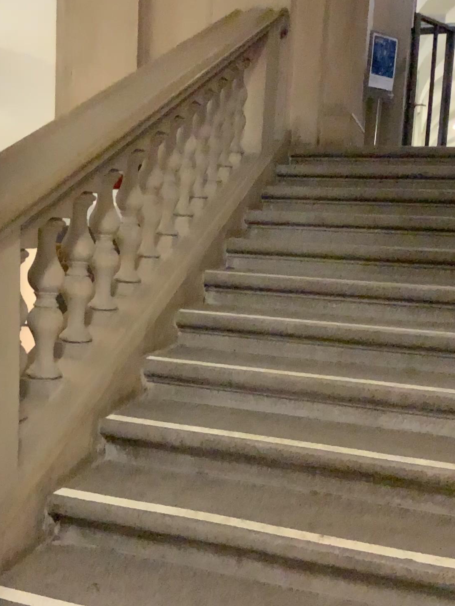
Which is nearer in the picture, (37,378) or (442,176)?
(37,378)

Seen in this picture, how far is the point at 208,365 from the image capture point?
2.57 metres

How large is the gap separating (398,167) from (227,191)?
1.15 metres

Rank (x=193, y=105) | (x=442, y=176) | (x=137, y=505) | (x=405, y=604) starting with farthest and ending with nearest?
(x=442, y=176)
(x=193, y=105)
(x=137, y=505)
(x=405, y=604)

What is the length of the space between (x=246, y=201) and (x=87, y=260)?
5.41 ft

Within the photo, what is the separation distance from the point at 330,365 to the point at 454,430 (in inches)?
20.8

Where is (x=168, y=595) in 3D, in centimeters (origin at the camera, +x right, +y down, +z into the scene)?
(-16, 79, 175)

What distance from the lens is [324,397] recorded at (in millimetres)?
2428

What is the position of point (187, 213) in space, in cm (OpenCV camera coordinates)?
(-20, -44, 329)

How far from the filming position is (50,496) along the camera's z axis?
201 cm

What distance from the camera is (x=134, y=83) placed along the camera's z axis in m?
2.91

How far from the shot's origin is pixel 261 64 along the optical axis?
425 cm

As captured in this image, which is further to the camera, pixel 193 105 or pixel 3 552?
pixel 193 105

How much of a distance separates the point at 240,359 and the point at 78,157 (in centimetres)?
99

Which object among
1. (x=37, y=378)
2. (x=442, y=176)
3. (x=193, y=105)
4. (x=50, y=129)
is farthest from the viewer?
(x=442, y=176)

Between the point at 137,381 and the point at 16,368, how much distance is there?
0.74 m

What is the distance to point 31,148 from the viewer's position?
7.41ft

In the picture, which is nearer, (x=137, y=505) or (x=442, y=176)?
(x=137, y=505)

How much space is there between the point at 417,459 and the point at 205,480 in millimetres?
680

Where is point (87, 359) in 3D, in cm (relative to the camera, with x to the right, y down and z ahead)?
(-50, 21, 239)

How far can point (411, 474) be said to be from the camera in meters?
1.99

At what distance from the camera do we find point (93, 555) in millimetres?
1946

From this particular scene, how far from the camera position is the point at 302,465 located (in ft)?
6.96
